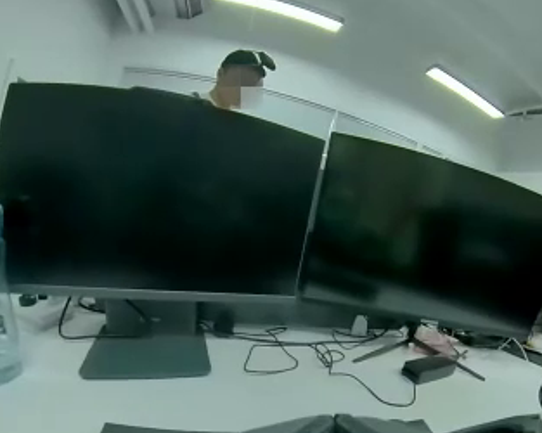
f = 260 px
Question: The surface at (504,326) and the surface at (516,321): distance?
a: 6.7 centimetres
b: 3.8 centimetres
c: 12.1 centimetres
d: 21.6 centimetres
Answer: b

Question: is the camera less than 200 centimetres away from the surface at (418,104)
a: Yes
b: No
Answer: b

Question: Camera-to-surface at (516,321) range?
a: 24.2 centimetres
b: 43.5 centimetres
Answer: b

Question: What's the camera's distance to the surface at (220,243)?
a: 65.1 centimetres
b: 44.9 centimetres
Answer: b

